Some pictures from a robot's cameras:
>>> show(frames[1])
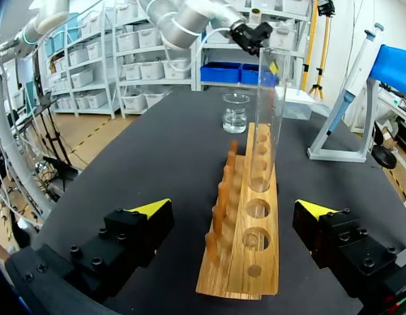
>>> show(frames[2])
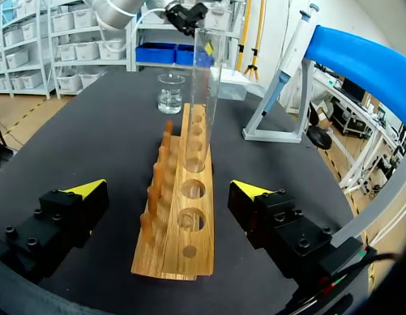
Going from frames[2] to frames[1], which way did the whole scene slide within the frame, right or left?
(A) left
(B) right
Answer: B
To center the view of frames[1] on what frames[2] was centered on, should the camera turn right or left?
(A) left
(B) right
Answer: B
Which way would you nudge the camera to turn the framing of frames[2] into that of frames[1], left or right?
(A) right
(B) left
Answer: B
